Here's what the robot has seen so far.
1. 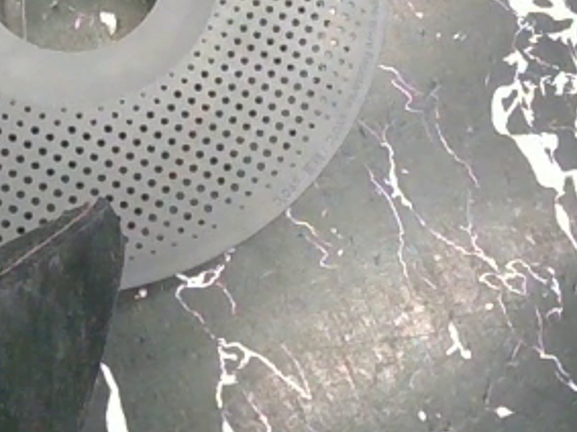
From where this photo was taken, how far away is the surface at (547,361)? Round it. Approx. 36 cm.
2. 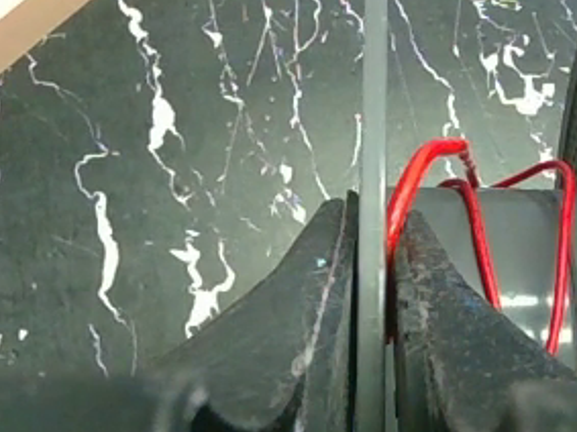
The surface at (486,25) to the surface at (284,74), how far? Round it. Approx. 11 cm.
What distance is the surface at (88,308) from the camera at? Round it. Approx. 43 cm.
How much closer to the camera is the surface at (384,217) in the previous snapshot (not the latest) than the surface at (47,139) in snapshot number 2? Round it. 10 cm.
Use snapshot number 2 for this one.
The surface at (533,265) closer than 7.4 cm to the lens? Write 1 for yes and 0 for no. 0
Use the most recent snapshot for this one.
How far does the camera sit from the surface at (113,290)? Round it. Approx. 43 cm.
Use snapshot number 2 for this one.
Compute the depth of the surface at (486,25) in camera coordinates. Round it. Approx. 46 cm.
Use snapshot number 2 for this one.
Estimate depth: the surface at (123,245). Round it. Approx. 44 cm.
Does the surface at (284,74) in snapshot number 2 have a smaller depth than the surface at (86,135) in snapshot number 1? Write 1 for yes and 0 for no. 0
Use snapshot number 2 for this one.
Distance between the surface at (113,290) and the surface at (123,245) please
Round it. Approx. 2 cm.
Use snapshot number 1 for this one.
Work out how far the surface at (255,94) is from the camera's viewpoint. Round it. Approx. 28 cm.
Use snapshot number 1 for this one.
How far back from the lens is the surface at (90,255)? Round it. Approx. 14 cm.
